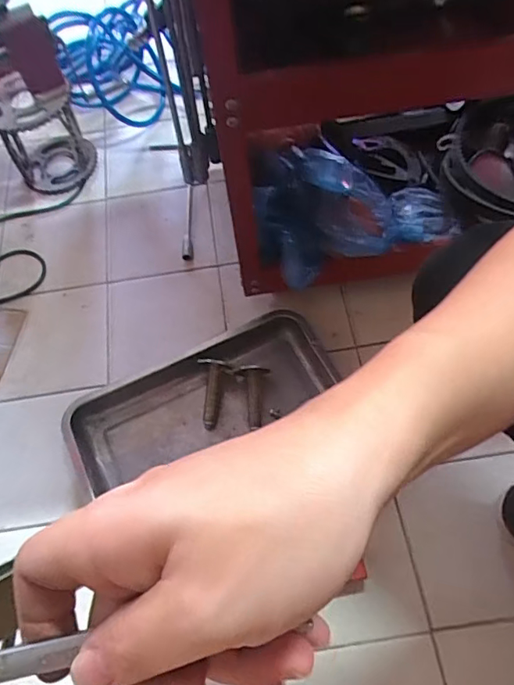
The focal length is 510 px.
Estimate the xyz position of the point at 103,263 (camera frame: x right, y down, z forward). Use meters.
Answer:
(-0.261, -0.135, 0.873)

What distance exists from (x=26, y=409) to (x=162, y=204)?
413mm

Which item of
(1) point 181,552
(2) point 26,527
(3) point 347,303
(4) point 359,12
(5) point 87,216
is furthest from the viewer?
(5) point 87,216

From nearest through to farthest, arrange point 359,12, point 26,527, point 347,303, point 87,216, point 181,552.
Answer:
point 181,552
point 359,12
point 26,527
point 347,303
point 87,216

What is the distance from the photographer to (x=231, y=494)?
0.137 m

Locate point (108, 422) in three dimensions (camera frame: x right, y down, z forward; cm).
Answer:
(-21.7, 11.7, 74.4)

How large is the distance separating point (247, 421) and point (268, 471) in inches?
24.22

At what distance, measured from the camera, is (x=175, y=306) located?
2.721 ft

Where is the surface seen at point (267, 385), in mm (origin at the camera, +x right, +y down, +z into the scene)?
(16, 65, 775)

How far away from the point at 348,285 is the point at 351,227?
109mm

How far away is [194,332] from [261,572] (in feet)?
2.243

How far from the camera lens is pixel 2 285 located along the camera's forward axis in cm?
85.7

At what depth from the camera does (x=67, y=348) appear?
80.8 centimetres

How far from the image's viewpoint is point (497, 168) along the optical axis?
2.587ft

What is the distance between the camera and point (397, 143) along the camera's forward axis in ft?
2.713

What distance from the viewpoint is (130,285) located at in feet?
2.826

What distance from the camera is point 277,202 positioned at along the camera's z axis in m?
0.702

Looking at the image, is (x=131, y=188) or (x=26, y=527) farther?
(x=131, y=188)

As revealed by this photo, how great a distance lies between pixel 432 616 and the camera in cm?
62.2

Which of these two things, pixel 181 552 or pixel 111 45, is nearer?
pixel 181 552

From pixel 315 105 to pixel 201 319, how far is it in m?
0.356

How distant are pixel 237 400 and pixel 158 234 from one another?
1.093ft

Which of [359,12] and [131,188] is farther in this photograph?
[131,188]
